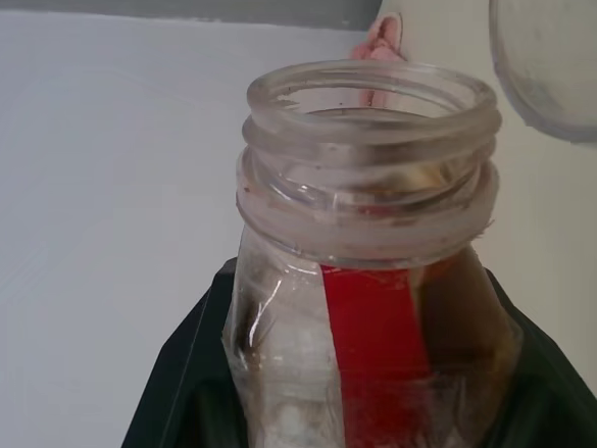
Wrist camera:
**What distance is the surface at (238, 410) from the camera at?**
6.3 centimeters

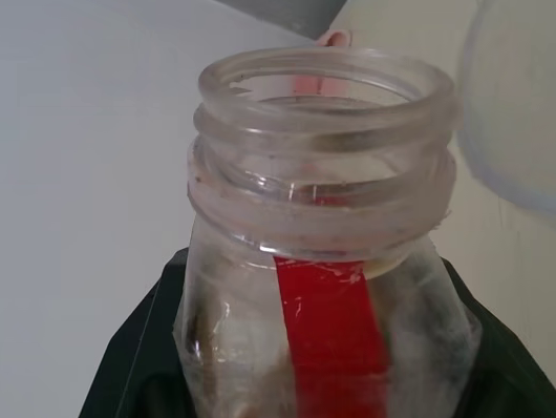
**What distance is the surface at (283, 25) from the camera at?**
81.0 centimeters

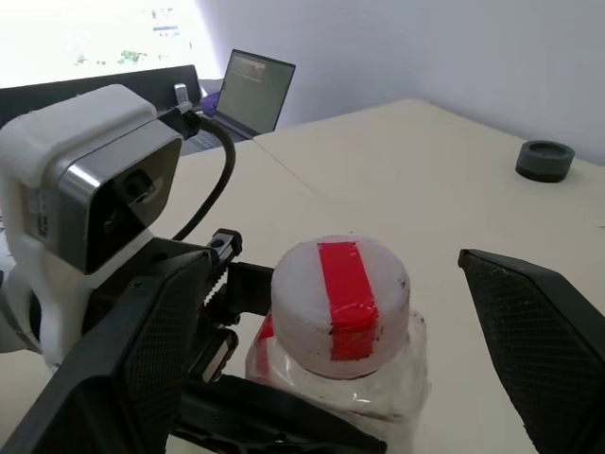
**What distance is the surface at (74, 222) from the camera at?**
10.2 centimeters

